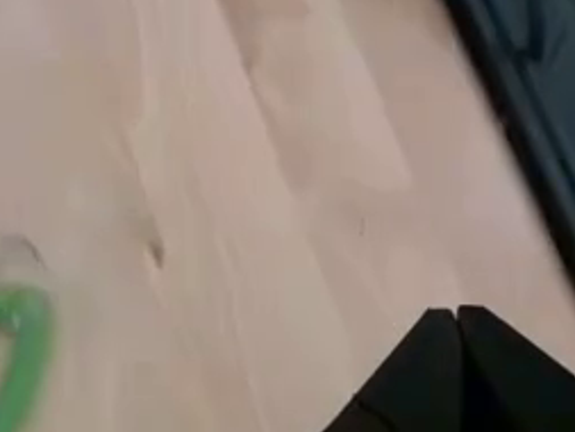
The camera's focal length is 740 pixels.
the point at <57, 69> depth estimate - 10.4 in
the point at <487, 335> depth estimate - 3.7 in
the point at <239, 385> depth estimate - 9.7 in
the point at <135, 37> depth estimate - 10.9 in
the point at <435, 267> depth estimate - 11.2 in
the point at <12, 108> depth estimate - 10.0 in
